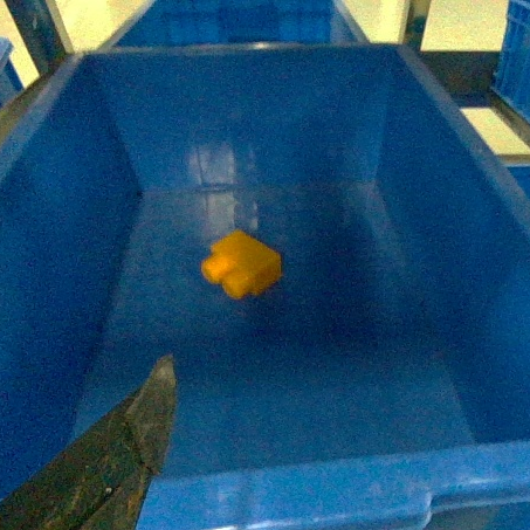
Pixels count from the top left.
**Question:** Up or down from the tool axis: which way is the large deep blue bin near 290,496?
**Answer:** Down.

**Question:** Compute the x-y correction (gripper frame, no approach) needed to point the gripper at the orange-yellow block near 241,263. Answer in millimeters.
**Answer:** Left: 84 mm and down: 137 mm.

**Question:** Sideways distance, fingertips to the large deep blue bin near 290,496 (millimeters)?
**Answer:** Left: 19 mm.

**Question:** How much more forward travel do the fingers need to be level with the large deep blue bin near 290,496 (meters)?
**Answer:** 0.028 m.

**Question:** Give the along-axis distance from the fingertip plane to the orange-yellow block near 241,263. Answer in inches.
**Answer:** 13.0 in.

